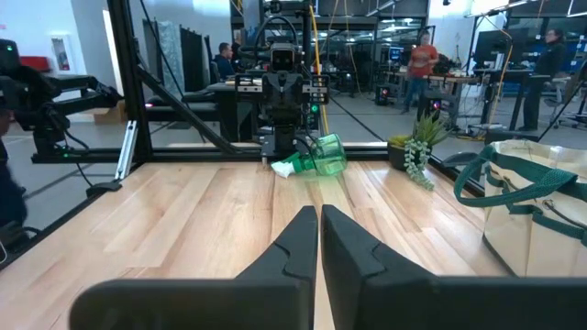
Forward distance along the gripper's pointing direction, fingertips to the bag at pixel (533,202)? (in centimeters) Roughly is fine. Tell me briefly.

17 cm from the fingertips.

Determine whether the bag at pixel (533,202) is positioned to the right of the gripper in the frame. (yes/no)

Yes

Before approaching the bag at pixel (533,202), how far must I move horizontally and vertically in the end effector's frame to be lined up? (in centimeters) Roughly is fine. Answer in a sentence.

It's 23 cm right and 8 cm down in the gripper's frame.

